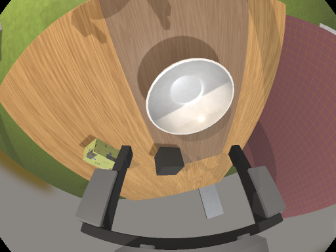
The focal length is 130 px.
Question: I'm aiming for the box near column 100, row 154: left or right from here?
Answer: Hmm, left.

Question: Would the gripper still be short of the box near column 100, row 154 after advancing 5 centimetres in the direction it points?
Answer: yes

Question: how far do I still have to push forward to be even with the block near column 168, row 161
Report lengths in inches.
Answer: Still 5.8 inches.

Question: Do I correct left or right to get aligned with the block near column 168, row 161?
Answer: For the block near column 168, row 161, it's left.

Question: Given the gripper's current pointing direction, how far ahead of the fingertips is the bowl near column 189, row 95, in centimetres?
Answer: Roughly 15.4 centimetres.

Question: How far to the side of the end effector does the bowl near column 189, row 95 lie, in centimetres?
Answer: 2.7 centimetres right or so.

